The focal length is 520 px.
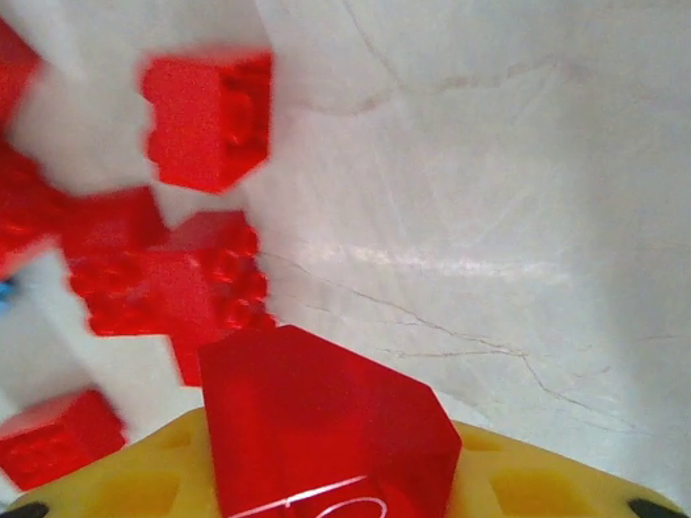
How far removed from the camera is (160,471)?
71 millimetres

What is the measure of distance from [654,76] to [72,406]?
23.6 centimetres

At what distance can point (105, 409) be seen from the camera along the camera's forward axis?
0.228m

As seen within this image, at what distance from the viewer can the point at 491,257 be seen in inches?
5.90

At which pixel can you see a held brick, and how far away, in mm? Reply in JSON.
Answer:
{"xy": [326, 448], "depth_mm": 71}

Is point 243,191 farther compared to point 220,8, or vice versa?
point 243,191

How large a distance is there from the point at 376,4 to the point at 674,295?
0.110 metres

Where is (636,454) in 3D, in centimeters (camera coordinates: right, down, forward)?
(9.3, 6.2, 16.8)

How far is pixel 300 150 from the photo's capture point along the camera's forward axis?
0.150m

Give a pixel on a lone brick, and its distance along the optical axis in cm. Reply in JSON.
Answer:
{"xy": [208, 118], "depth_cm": 11.8}

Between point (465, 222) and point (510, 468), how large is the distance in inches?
3.38

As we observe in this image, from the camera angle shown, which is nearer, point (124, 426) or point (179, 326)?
point (179, 326)

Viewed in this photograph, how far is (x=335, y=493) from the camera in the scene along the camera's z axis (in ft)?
0.223

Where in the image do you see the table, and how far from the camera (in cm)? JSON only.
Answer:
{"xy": [503, 132], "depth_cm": 13.3}

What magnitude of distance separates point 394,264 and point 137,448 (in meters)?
0.098

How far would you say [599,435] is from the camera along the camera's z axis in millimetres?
169

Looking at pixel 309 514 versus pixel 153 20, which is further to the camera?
pixel 153 20

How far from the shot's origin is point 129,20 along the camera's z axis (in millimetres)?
145

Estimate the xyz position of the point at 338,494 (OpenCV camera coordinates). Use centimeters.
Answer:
(-0.1, 3.1, 6.8)

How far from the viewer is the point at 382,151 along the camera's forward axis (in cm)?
14.4
